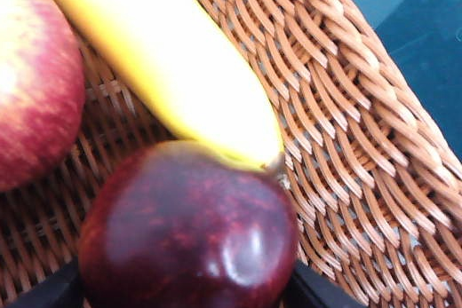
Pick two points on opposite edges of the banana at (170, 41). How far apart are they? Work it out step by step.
Physical size ≈ 3.7 cm
Edge pixels: (124, 81), (205, 12)
Size in the image = √((205 − 124)² + (81 − 12)²) = 106 px
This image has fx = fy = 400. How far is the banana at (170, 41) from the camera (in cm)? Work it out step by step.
Depth = focal length × physical size ÷ size in the image = 400 × 3.7 ÷ 106 = 14.0 cm
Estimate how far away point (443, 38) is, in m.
0.20
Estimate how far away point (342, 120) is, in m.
0.13
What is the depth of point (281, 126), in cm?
15.1
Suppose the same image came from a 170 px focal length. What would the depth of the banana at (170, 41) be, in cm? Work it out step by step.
Depth = focal length × physical size ÷ size in the image = 170 × 3.7 ÷ 106 = 5.9 cm
